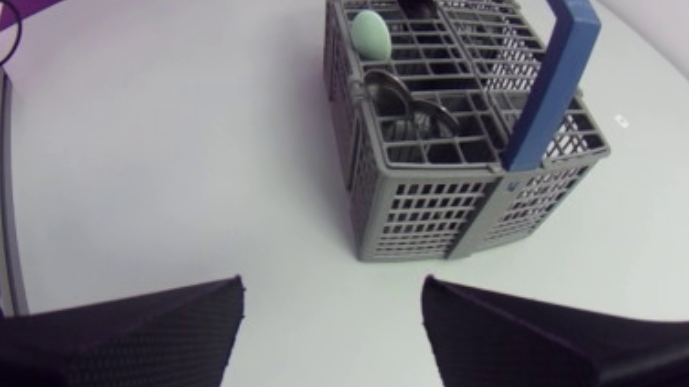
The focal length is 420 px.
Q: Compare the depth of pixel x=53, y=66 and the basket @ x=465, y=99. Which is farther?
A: pixel x=53, y=66
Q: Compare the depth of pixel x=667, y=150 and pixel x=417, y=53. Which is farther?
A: pixel x=667, y=150
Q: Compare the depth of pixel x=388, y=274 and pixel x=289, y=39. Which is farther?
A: pixel x=289, y=39
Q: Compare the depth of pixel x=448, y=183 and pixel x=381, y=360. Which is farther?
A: pixel x=381, y=360
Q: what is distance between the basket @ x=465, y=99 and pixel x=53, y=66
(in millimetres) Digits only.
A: 460
